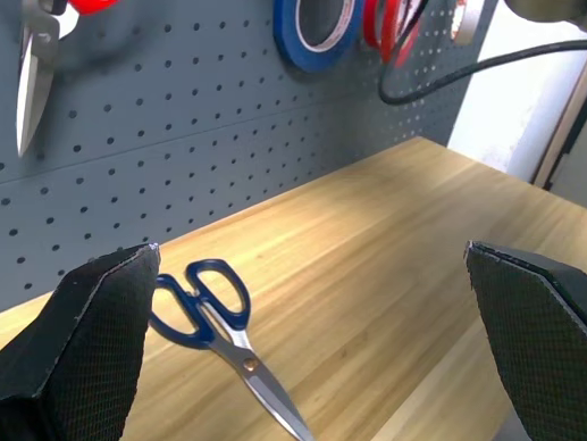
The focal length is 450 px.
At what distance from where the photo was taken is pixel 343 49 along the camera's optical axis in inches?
17.41

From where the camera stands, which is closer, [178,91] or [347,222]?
[178,91]

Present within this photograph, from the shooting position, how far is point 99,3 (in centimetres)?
22.1

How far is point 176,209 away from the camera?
1.314 ft

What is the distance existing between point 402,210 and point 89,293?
46.6 centimetres

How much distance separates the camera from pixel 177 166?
0.377 m

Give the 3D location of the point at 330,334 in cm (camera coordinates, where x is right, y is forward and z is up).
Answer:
(2.8, 34.5, -8.8)

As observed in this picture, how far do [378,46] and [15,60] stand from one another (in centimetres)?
34.1

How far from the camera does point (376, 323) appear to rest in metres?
0.361

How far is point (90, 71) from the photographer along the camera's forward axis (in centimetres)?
27.7

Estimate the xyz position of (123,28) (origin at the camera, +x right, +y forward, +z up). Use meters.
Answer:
(-0.110, 0.281, 0.124)

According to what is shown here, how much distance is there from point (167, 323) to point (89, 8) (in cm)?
21.6

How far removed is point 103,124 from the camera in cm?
30.5

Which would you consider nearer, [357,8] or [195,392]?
[195,392]

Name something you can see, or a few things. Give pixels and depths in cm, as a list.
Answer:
- scissors (223,333): 33.4 cm

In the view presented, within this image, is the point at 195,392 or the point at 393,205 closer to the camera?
the point at 195,392

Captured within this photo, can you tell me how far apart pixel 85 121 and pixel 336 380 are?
0.246 m

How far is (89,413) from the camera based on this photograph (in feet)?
0.216
